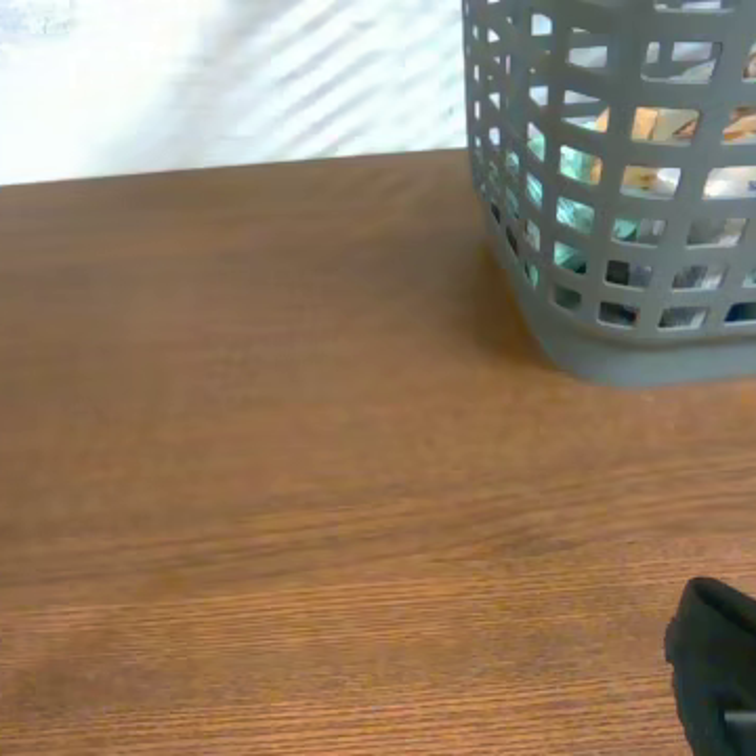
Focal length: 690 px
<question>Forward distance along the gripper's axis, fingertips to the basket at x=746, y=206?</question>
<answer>Approx. 7.8 inches</answer>
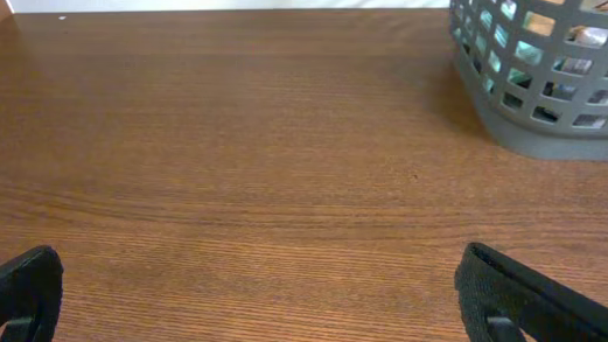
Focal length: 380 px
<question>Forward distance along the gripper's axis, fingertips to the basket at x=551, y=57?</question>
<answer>Approx. 7.3 inches</answer>
